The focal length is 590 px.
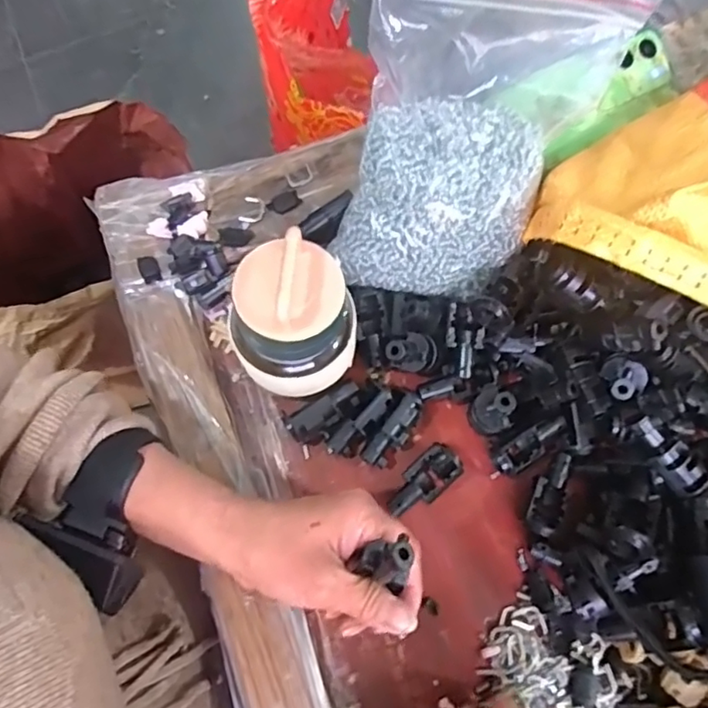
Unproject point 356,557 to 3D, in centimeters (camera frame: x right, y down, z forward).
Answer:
(0.1, 10.4, 30.8)

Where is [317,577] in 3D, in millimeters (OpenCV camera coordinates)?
(-18, 109, 294)

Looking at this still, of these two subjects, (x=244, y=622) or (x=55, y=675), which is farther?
(x=244, y=622)

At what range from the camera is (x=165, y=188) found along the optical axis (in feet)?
1.428

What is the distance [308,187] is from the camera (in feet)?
1.390

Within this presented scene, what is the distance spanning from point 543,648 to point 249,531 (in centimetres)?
19.7

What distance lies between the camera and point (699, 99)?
379 mm

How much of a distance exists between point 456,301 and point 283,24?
1.430ft

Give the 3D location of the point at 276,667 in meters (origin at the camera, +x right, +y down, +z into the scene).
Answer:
(-0.045, 0.180, 0.351)

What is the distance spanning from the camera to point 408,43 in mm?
317

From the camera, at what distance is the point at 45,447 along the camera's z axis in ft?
1.011

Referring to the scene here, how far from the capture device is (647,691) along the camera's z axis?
361 mm

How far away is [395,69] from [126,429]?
0.833 ft

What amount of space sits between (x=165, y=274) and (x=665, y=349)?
0.331 m

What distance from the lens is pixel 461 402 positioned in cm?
41.1

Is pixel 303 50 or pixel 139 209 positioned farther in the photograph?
pixel 303 50

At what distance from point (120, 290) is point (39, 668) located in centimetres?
25.8

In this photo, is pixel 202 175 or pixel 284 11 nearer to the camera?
pixel 202 175

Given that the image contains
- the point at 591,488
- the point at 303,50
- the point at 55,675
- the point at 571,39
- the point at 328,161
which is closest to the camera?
the point at 55,675

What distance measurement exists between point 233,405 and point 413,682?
0.670ft

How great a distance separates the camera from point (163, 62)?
54.45 inches

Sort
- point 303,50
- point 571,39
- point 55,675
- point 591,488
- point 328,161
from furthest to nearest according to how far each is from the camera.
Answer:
point 303,50, point 328,161, point 591,488, point 571,39, point 55,675

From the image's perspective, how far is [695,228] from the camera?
0.320m
